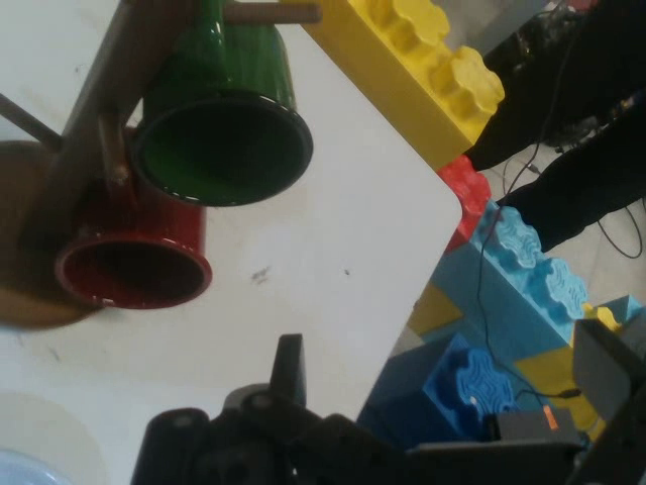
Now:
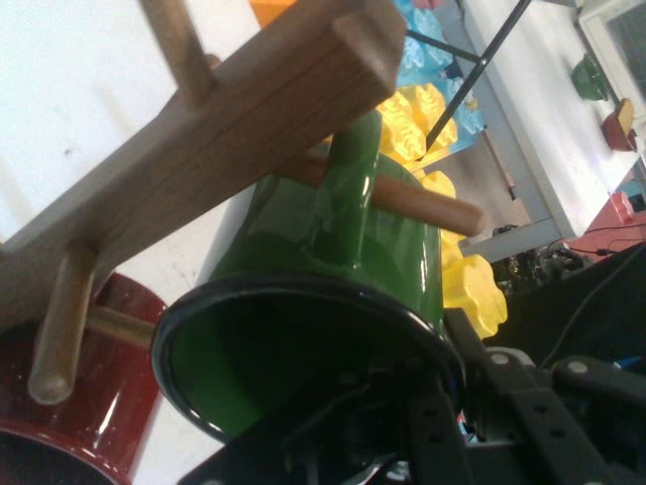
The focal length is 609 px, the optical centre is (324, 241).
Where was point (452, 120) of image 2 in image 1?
out of view
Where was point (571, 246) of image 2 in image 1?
[576, 7]
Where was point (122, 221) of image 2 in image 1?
[122, 87]
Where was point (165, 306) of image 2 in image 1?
hidden
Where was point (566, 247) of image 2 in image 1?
[572, 10]
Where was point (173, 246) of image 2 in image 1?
hidden
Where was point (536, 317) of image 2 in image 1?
[534, 86]
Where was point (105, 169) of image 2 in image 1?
[101, 60]
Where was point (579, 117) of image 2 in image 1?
out of view
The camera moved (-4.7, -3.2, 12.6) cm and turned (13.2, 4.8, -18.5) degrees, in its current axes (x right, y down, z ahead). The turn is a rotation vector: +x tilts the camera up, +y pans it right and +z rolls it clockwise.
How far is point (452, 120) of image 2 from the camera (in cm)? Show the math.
Same point in image 1: out of view, so can't triangulate
Depth ≈ 112.7 cm
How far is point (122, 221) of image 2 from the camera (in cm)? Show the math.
Same point in image 1: (122, 87)
Lens distortion: small
With the camera's turn undone = (122, 87) rotated by (-13.2, -4.8, 18.5) degrees = (111, 163)
Shift in y = 163 - 221 = -58 px
Pixels from centre = 163 - 241 = -78 px
Depth = (focal length × move down - pixels from centre × move ahead) / shift = (609 × (-3.2) - (-78) × 12.6) / (-58) = (-1948.8 - (-982.8)) / (-58) = -966 / (-58) = 16.7 cm
